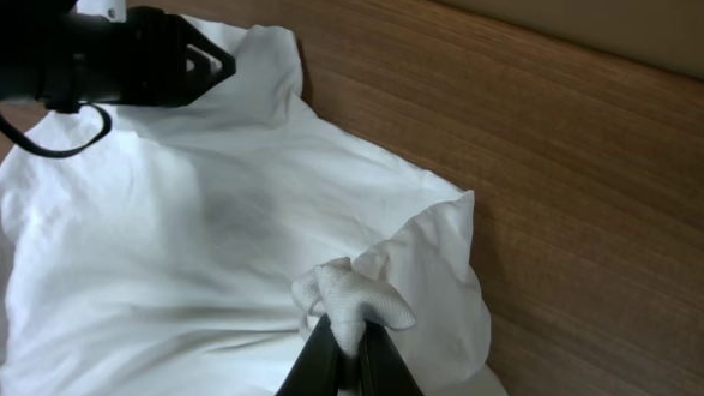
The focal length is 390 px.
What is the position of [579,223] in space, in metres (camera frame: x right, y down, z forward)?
(0.177, 0.020, 0.299)

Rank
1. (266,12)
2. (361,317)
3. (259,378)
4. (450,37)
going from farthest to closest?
(266,12) → (450,37) → (259,378) → (361,317)

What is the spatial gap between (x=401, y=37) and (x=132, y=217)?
292 mm

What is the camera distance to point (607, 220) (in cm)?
29.7

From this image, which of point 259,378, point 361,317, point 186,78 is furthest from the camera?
point 259,378

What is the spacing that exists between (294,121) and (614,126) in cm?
26.6

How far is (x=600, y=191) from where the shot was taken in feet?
0.988

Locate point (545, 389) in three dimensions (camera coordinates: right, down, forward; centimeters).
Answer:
(14.1, 14.0, 28.3)

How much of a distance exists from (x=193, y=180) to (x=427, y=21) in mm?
255

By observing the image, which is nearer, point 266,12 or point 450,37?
point 450,37

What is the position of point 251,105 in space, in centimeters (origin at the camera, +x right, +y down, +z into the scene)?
(-9.2, -8.5, 35.4)

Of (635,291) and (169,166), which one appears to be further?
(169,166)

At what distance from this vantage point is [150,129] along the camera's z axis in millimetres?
358

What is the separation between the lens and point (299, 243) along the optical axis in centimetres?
32.7

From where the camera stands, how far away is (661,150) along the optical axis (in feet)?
0.983

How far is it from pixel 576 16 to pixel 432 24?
0.115m

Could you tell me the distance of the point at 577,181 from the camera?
305 millimetres

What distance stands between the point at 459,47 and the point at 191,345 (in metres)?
0.342

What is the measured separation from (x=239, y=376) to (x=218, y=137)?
0.670 ft

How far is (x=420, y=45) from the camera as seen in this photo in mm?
344

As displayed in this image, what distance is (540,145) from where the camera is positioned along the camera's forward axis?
0.314 meters

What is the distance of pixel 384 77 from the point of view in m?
0.344

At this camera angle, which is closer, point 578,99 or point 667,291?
point 667,291
